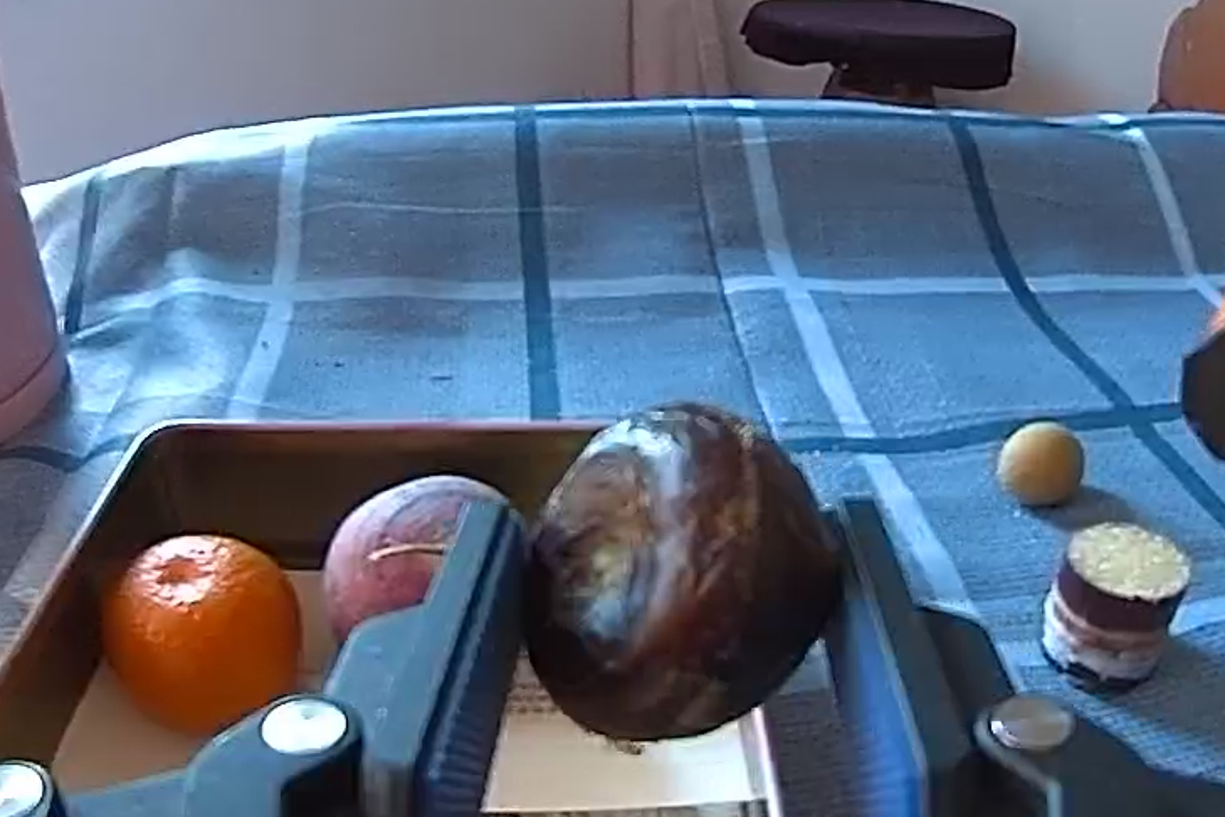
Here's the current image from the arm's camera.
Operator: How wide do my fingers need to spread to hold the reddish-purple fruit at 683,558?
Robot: 1.3 inches
